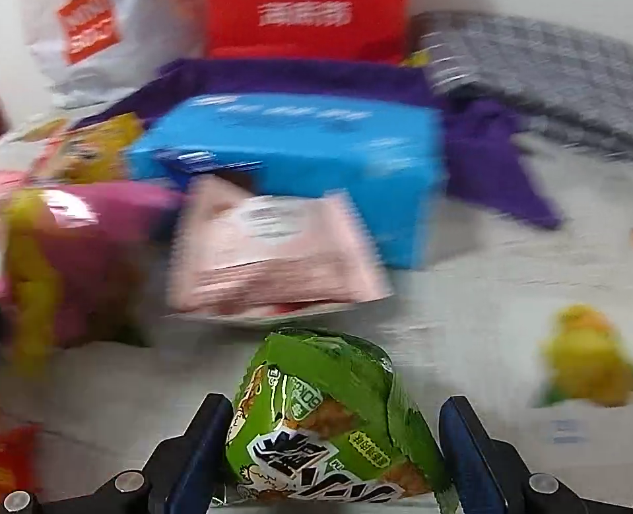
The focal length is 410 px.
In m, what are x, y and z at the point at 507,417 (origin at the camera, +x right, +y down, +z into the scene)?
(0.071, 0.059, 0.130)

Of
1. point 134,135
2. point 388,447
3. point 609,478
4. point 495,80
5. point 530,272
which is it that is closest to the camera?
point 388,447

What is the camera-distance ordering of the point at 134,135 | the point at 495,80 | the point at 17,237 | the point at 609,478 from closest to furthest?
1. the point at 609,478
2. the point at 17,237
3. the point at 134,135
4. the point at 495,80

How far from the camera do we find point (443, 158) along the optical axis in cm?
24.8

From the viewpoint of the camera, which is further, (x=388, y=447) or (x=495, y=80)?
(x=495, y=80)

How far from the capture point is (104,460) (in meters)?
0.117

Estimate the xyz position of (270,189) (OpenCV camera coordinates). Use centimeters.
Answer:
(-2.1, -3.2, 18.8)

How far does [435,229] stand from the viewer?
226 mm

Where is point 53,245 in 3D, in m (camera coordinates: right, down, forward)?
(-0.103, -0.007, 0.135)

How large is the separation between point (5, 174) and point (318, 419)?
1.087 feet

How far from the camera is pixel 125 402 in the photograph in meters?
0.137

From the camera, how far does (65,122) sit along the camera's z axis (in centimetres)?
40.5

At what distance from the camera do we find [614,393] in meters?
0.134

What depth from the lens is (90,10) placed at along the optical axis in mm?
375

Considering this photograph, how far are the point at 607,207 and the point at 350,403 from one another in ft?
0.940

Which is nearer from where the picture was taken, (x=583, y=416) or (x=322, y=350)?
(x=322, y=350)

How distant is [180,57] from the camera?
1.462ft

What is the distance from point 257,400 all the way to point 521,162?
0.225m

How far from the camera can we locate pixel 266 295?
5.86 inches

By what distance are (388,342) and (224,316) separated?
0.217 feet

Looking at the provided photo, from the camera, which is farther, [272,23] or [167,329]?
[272,23]

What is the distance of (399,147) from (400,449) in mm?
131
